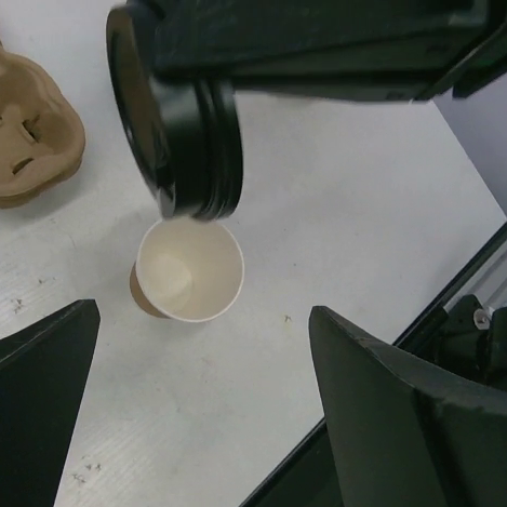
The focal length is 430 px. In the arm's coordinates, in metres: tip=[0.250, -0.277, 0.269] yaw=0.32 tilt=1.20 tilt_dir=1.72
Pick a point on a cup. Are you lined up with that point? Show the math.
Cup: pixel (188, 270)
Going straight down, the gripper lands at: (98, 356)
Error right in the image ≈ 0.080 m
Error up in the image ≈ 0.086 m
Image right, in the arm's axes = (cos(yaw), sin(yaw)) = (cos(0.32), sin(0.32)) = (0.949, 0.315)
Image up, in the arm's axes = (-sin(yaw), cos(yaw)) = (-0.315, 0.949)
Move = error right · image right + error up · image up = 0.080 · (0.949, 0.315) + 0.086 · (-0.315, 0.949) = (0.049, 0.107) m
Goal = tip + move = (0.250, -0.277) + (0.049, 0.107) = (0.299, -0.170) m
Distance to move = √(0.049² + 0.107²) = 0.118 m
Lined up (within 0.02 m)? 0.118 ≥ 0.02, so no
